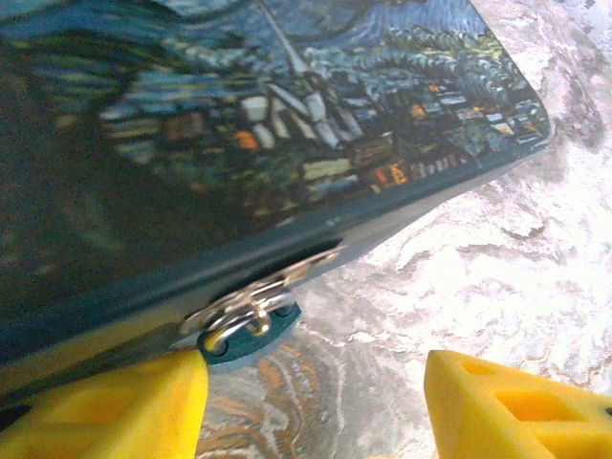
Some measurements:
Can you estimate how far the spot at (x=560, y=378) is from the clasp @ (x=262, y=295)? Give it in centimeters. Roughly is fine. Answer: That's roughly 16 cm.
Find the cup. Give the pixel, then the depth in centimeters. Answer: I can't see the cup here.
